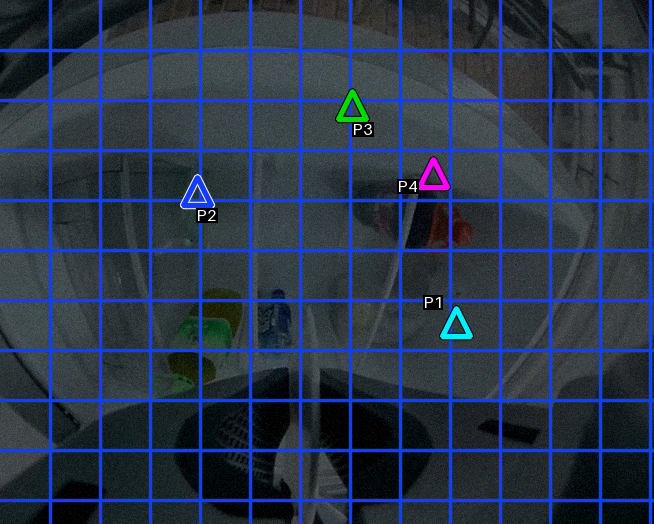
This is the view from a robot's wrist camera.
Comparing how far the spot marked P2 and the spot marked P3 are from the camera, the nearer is the spot marked P3.
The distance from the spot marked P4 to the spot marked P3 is 169 millimetres.
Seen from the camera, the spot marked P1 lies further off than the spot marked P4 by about 181 millimetres.
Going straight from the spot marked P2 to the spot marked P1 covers 609 millimetres.
